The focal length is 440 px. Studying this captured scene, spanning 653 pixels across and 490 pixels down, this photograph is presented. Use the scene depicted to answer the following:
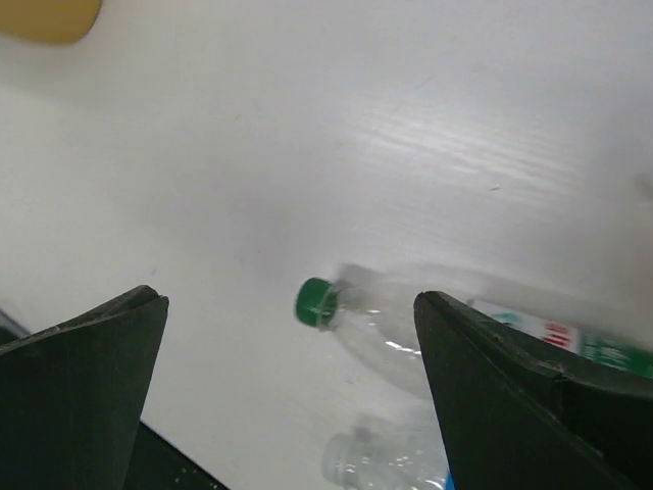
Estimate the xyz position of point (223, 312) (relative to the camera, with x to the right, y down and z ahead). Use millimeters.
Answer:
(-86, 57, 364)

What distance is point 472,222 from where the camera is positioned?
278 millimetres

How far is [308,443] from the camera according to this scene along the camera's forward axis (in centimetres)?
33.7

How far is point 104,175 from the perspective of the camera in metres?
0.416

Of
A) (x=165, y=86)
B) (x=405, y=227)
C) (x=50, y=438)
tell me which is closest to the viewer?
(x=50, y=438)

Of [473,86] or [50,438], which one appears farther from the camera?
[473,86]

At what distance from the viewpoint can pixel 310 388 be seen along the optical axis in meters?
0.334

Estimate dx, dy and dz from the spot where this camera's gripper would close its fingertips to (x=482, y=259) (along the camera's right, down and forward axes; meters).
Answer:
(0.108, -0.009, 0.129)

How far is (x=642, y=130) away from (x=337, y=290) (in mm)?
188

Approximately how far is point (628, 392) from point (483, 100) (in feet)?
0.788

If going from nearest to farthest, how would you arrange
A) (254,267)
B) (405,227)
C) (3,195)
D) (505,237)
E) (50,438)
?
(50,438) < (505,237) < (405,227) < (254,267) < (3,195)

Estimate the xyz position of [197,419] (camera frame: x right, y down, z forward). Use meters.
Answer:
(-0.115, 0.155, 0.383)

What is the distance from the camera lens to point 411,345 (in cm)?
29.7

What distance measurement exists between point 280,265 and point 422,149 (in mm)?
134

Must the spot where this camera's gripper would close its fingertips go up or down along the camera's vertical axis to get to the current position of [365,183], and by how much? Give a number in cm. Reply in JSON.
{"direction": "up", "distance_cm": 6.0}

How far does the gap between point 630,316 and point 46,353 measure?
0.275 m

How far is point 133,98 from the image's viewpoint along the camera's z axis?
0.395 metres

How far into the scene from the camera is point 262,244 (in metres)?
0.344

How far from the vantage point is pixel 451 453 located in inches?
4.69

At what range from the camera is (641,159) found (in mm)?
242

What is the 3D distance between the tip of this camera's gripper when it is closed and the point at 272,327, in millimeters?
203

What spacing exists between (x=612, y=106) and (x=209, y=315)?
0.313 m

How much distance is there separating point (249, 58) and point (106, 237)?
0.224 metres

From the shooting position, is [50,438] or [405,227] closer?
[50,438]

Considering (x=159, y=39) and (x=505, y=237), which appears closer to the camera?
(x=505, y=237)

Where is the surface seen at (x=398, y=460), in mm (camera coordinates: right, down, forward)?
(46, 140, 289)

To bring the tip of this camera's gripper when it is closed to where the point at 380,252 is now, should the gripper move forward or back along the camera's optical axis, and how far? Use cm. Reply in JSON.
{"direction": "forward", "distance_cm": 15.6}
